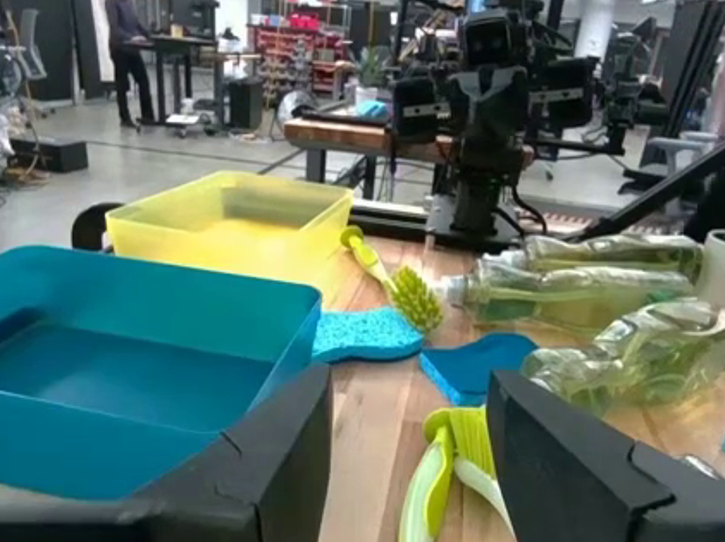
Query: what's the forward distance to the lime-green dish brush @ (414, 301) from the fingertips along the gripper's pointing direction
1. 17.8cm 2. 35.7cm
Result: 2
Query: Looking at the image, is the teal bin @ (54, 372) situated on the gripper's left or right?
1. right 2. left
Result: 2
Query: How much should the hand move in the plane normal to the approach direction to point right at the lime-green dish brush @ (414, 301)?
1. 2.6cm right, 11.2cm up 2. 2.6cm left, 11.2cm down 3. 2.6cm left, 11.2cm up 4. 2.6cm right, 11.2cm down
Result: 4
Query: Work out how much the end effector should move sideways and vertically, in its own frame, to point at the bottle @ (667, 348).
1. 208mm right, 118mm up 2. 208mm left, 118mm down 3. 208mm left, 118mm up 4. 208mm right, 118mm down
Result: 4
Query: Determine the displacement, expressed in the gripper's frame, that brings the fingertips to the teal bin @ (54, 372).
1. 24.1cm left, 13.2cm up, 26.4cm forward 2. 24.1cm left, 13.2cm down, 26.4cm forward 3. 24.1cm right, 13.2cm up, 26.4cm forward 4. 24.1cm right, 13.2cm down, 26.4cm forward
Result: 2
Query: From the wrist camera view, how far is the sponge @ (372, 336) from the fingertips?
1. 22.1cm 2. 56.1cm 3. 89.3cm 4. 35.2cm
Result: 4
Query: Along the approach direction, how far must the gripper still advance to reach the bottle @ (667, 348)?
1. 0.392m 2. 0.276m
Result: 2
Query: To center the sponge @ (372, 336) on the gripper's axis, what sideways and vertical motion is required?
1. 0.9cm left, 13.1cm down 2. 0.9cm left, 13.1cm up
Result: 1
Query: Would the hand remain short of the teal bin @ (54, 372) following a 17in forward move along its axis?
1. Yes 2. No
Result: 2
